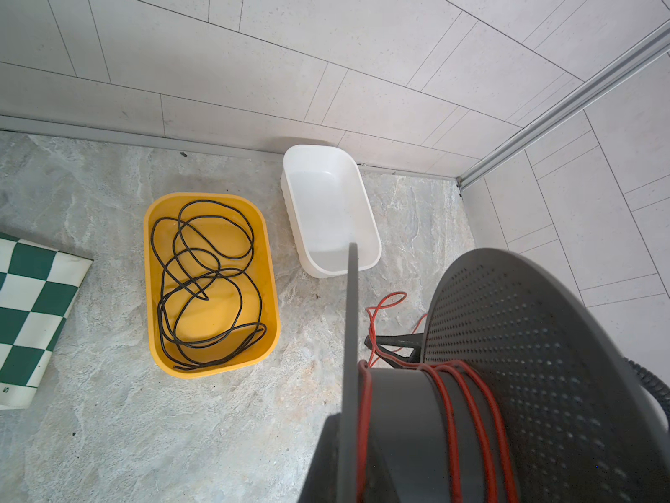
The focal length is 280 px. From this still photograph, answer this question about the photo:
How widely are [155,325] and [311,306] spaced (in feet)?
0.79

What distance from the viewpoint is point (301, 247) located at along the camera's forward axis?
1.653 feet

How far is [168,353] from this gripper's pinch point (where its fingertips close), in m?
0.38

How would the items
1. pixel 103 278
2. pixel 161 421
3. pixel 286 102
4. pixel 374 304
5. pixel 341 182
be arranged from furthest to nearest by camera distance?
pixel 341 182
pixel 374 304
pixel 286 102
pixel 103 278
pixel 161 421

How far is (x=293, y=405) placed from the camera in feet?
1.47

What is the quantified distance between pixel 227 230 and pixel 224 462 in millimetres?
330

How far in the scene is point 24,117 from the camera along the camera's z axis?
0.44 metres

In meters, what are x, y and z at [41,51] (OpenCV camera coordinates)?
(-0.365, -0.232, 0.372)

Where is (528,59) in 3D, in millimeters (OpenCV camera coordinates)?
(357, -330, 529)

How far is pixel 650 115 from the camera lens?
548 mm

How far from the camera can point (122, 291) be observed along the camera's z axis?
0.40m

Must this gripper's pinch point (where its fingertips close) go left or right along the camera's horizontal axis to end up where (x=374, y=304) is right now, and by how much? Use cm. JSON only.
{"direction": "right", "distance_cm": 8.0}

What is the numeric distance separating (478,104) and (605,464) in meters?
0.69

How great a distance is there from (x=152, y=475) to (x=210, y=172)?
43.4 cm

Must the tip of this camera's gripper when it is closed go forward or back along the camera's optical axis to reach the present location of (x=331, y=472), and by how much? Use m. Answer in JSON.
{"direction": "back", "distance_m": 0.026}

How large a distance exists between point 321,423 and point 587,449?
0.46 meters

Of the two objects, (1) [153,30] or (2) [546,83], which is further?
(2) [546,83]

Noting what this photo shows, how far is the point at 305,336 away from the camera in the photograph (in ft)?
1.62

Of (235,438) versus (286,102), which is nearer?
(235,438)

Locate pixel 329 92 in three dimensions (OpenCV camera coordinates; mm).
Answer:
(-10, -261, 514)

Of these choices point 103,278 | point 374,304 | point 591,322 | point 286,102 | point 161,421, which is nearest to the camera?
point 591,322

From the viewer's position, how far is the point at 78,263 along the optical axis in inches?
14.73

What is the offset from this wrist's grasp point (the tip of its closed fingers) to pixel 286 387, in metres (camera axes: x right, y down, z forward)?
(-0.081, 0.153, 0.360)

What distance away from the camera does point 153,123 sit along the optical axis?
0.50m

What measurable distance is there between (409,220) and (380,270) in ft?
0.56

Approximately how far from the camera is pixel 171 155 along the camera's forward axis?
0.50m

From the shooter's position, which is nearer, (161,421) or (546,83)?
(161,421)
